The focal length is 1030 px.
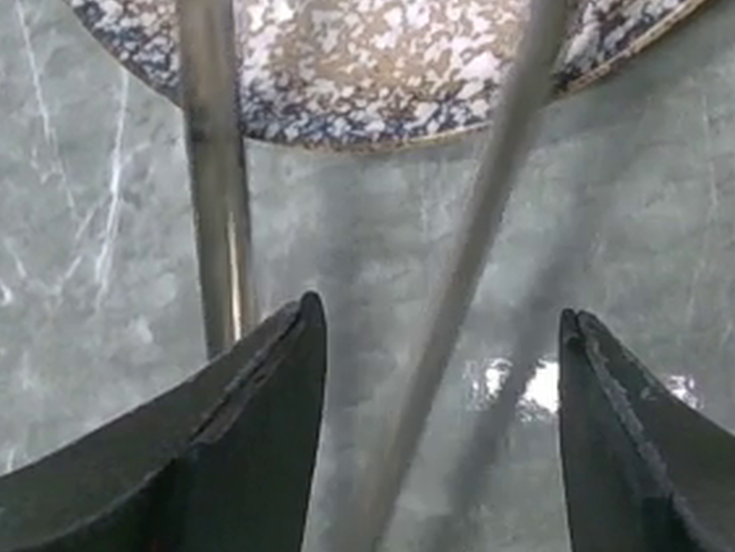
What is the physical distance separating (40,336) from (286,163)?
0.121 metres

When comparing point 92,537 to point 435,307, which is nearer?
point 92,537

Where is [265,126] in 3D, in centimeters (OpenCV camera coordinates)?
(-2.5, -3.7, 25.5)

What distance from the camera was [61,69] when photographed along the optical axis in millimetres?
331

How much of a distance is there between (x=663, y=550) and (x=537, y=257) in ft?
0.581

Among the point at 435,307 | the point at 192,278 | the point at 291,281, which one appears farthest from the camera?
the point at 192,278

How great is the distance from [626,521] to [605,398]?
2.4 centimetres

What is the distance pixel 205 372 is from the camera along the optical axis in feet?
0.386

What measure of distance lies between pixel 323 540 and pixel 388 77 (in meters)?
0.133

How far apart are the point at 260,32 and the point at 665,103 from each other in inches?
4.27

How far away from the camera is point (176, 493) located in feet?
0.278

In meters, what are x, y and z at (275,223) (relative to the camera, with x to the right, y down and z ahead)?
(-0.025, -0.015, 0.290)

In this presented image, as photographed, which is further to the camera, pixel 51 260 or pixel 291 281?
pixel 51 260

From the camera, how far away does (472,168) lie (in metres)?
0.251

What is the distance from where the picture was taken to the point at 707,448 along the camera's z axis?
0.301 feet

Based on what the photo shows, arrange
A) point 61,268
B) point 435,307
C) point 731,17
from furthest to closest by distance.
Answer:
point 61,268 → point 435,307 → point 731,17

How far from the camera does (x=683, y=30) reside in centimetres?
21.6

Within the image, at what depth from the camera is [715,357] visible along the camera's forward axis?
8.76 inches

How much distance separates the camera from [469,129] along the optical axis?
222 mm

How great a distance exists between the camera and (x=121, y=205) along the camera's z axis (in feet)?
1.063

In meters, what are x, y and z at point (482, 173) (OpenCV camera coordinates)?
(0.029, -0.025, 0.249)

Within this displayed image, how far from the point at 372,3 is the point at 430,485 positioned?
0.124 m

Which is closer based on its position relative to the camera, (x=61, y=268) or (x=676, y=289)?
(x=676, y=289)
